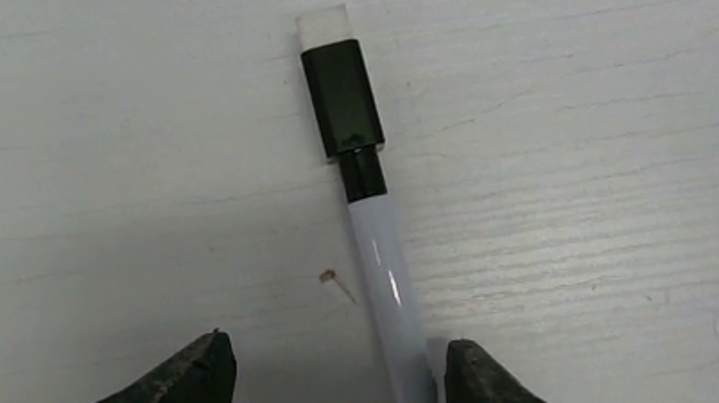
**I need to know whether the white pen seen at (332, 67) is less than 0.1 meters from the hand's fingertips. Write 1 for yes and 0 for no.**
1

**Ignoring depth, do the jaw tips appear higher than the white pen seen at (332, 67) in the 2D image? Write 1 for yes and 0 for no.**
0

